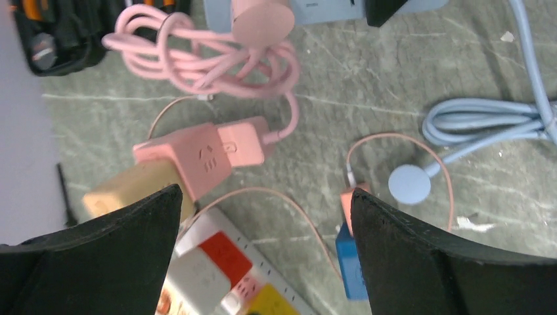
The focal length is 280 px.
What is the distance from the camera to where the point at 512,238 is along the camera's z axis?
10.59 inches

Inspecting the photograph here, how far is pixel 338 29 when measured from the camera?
0.299 meters

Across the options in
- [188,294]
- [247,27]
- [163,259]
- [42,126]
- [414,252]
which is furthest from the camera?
[42,126]

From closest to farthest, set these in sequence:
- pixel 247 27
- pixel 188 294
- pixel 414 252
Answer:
pixel 414 252, pixel 247 27, pixel 188 294

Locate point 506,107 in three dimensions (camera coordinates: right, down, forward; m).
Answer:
(0.202, -0.046, 0.248)

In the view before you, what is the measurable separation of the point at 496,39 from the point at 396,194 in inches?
6.54

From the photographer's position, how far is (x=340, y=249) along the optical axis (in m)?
0.268

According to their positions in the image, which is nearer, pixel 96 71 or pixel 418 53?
pixel 418 53

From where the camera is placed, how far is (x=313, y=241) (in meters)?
0.339

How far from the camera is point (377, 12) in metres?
0.184

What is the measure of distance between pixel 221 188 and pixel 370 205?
279 millimetres

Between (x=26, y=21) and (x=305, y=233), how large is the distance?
513 millimetres

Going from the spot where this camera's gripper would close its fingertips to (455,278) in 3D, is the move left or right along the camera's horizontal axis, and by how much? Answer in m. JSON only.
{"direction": "right", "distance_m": 0.045}

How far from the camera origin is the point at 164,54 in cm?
20.1

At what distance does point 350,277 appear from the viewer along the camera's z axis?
0.267 m

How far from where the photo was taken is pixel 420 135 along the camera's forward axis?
0.286 metres

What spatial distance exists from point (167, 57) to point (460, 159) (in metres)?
0.277

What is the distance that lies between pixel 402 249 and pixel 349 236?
19.7cm

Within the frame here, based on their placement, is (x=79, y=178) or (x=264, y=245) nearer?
(x=264, y=245)

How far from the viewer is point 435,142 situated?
27.7cm

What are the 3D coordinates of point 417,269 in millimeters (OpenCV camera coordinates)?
(39, 31, 78)

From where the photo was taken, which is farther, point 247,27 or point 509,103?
point 509,103

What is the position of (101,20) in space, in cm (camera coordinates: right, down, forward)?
(-23.6, -18.7, 37.5)

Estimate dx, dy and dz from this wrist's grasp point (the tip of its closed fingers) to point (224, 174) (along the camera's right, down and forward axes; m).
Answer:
(-0.047, -0.002, 0.137)

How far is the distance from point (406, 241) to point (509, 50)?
26.7cm

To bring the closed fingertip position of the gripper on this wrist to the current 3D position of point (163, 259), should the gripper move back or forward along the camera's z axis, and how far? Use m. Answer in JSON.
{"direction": "back", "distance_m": 0.025}

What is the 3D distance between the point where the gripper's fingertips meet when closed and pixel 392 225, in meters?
0.070
